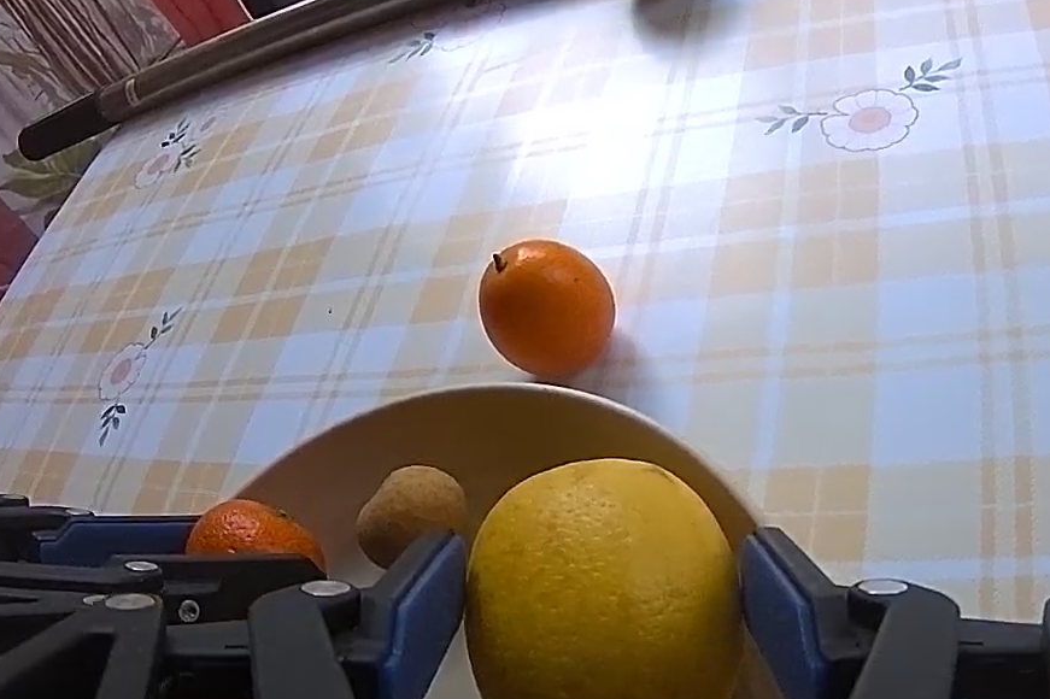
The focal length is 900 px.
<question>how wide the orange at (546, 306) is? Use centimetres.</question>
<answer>about 3.5 centimetres</answer>
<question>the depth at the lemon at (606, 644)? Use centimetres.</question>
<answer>about 11.4 centimetres</answer>
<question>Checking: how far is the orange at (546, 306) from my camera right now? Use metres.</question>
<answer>about 0.235 metres</answer>
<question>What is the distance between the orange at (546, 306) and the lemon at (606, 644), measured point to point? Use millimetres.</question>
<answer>about 131 millimetres</answer>
